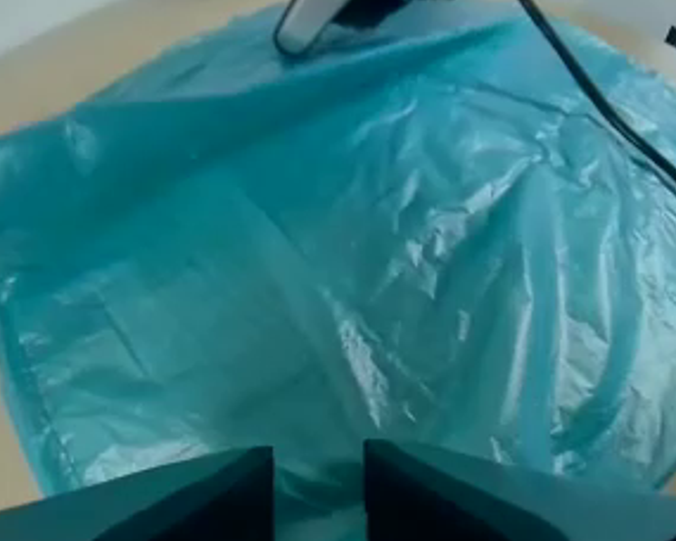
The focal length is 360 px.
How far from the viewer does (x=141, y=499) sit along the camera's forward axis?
0.200 feet

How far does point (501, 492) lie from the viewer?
6.4cm

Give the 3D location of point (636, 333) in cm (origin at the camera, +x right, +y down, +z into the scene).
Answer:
(13.7, 2.9, 13.7)

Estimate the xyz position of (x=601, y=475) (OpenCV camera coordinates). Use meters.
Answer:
(0.105, 0.081, 0.114)

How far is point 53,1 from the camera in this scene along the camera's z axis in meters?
0.393

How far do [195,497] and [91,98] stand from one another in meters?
0.329

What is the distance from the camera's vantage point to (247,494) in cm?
8.1

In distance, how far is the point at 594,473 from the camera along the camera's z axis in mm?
113

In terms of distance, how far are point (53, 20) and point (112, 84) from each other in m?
0.383

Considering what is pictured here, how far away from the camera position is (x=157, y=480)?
71mm

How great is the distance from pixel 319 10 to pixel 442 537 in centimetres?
28.7

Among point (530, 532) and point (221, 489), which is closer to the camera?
point (530, 532)

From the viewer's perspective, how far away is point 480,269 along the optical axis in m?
0.150

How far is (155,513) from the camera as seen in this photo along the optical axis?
57 millimetres

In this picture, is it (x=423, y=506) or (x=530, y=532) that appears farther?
(x=423, y=506)

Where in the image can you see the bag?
(394, 212)

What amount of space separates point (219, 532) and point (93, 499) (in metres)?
0.029
